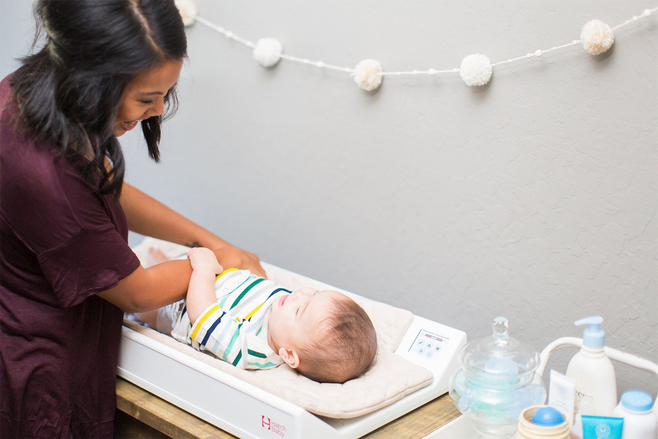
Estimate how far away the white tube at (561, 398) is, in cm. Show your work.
Opposite edges: (551, 369), (571, 426)
Actual size ≈ 9.7 cm
Apparent size = √((571 - 551)² + (426 - 369)²) = 60 px
Focal length ≈ 590 px
Depth = focal length × actual size / apparent size = 590 × 9.7 / 60 = 95.4 cm
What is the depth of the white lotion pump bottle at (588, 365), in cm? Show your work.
Opposite edges: (580, 319), (599, 415)
Actual size ≈ 15.5 cm
Apparent size = √((599 - 580)² + (415 - 319)²) = 98 px
Depth = focal length × actual size / apparent size = 590 × 15.5 / 98 = 93.3 cm
